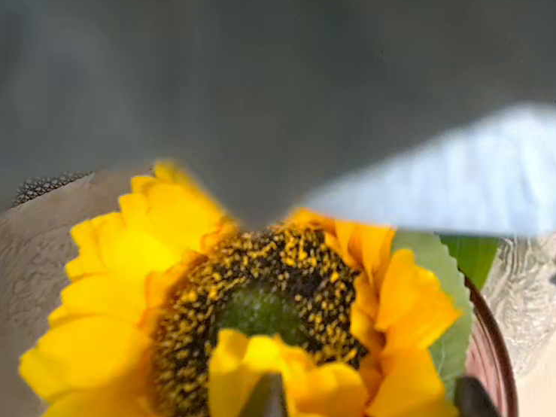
- How far into the scene is the spot at (538, 354), counting from the camera?
A) 713 mm
B) 334 mm
C) 1524 mm
- B
- Give an estimate of the distance between the spot at (472, 362) and the spot at (538, 354).
A) 220 mm
B) 117 mm
- A
- Give me the depth of the spot at (472, 362).
A) 154 mm
B) 581 mm
C) 299 mm
- A
- Which one is more distant from the lens: the spot at (143, 285) or the spot at (268, 415)?
A) the spot at (268, 415)
B) the spot at (143, 285)
- B
- I want to know how far the spot at (64, 306) is from the camera.
A) 136 mm
B) 84 mm
C) 52 mm
D) 32 mm
- A
- So how far away from us is the spot at (484, 379) in this picture?
A) 70 mm
B) 152 mm
- B
